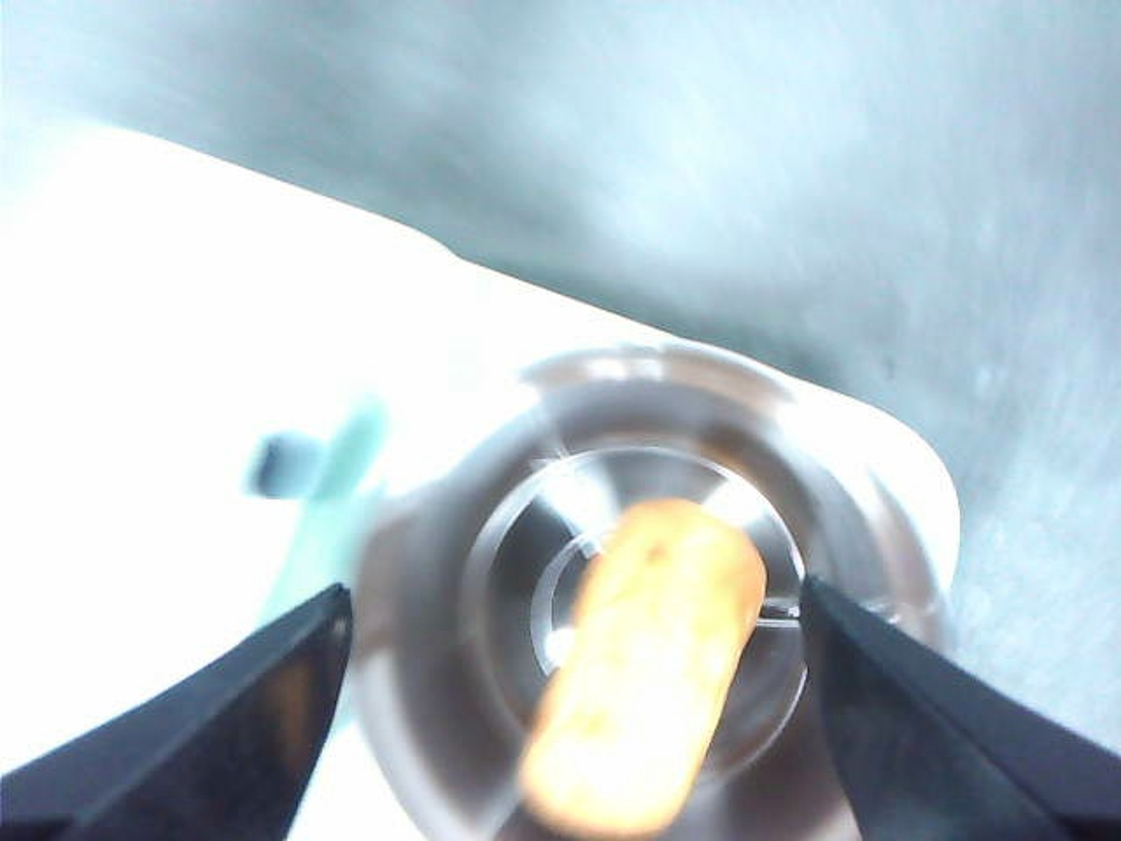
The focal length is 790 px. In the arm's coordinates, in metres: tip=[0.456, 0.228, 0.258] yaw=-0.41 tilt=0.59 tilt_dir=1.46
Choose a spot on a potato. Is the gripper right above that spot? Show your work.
Potato: pixel (671, 594)
Where the gripper would land: (628, 595)
Offset right in the image ≈ 0.009 m
Offset up in the image ≈ 0.001 m
Image right, in the arm's axes = (cos(yaw), sin(yaw)) = (cos(-0.41), sin(-0.41)) = (0.917, -0.399)
Image up, in the arm's axes = (-sin(yaw), cos(yaw)) = (0.399, 0.917)
Move = offset right × image right + offset up × image up = 0.009 × (0.917, -0.399) + 0.001 × (0.399, 0.917) = (0.009, -0.003) m
Goal = tip + move = (0.456, 0.228) + (0.009, -0.003) = (0.465, 0.225) m
Distance to move = √(0.009² + (-0.003)²) = 0.009 m
Lined up (within 0.02 m)? 0.009 < 0.02, so yes
